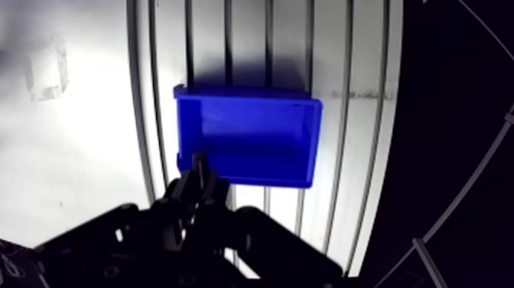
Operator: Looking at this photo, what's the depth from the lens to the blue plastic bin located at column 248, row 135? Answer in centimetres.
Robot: 38.6cm
